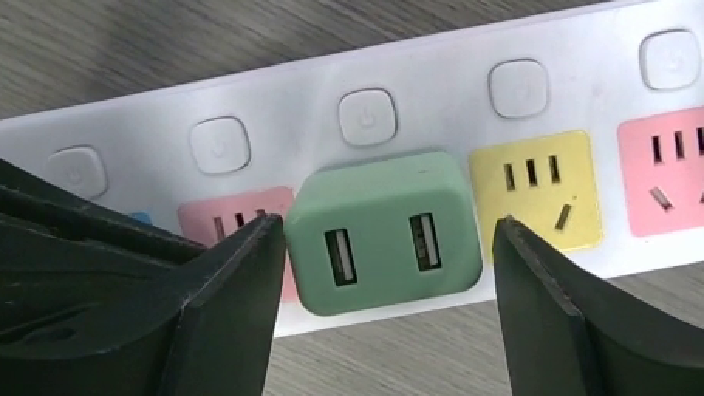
> Suppose the picture is shown in a mirror. Does the socket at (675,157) then appear on the right?
No.
> To move the socket off the picture by the shortest route, should it be slid left or right?
Right.
